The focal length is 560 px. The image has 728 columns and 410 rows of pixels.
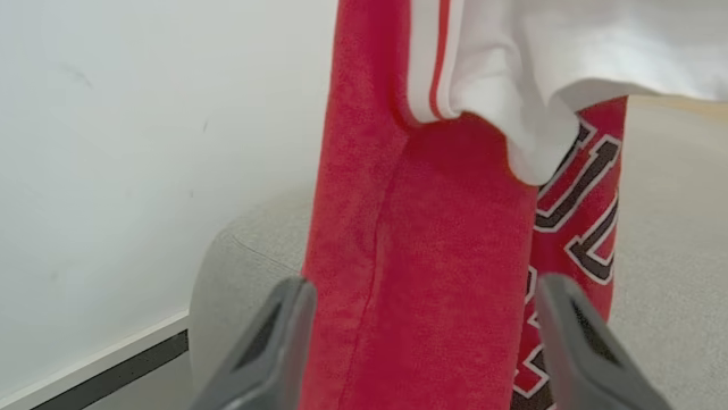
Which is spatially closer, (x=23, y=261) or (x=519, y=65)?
(x=519, y=65)

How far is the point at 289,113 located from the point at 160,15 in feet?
0.849

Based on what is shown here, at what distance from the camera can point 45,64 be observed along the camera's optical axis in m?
0.614

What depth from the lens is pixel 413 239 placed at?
8.00 inches

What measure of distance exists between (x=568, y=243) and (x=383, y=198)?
7.3cm

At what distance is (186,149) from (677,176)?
2.216 feet

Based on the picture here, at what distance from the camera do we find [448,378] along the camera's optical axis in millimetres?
216

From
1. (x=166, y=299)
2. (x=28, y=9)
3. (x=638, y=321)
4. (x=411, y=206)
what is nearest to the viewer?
(x=411, y=206)

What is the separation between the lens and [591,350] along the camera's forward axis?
84 mm

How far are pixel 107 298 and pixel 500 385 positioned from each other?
0.663 m

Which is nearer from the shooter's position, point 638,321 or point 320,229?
point 320,229

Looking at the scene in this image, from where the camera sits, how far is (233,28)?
30.77 inches

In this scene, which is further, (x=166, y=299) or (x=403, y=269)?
(x=166, y=299)

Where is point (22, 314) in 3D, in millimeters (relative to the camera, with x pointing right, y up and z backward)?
(-397, -128, -665)

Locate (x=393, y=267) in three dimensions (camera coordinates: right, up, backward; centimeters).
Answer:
(1.2, -2.4, -20.7)

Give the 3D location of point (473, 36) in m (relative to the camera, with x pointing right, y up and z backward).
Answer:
(0.033, 0.050, -0.167)

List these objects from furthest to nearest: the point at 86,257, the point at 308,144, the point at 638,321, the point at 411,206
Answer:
the point at 308,144
the point at 86,257
the point at 638,321
the point at 411,206

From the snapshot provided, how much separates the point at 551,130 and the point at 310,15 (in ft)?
2.543

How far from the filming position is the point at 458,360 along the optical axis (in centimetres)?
21.4

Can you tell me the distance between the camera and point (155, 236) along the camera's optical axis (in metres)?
0.780

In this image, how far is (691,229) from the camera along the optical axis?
57.8 cm

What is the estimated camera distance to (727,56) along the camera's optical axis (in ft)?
0.469

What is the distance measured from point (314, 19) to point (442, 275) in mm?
762
